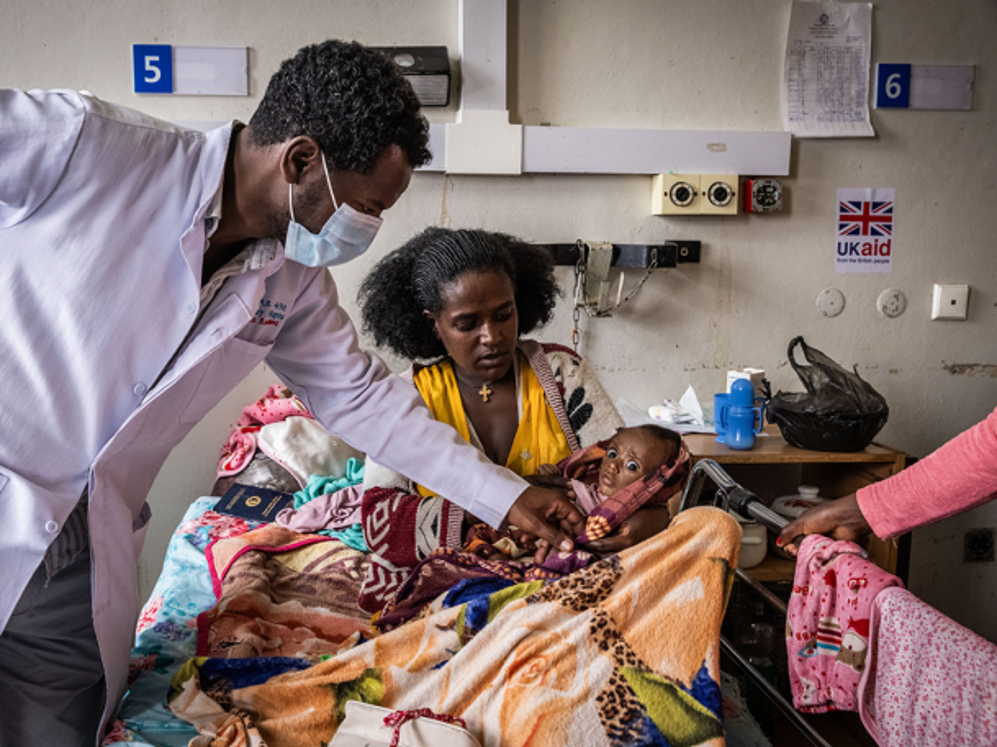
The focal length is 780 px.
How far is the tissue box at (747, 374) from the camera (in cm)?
314.8
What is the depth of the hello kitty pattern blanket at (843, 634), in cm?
134.9
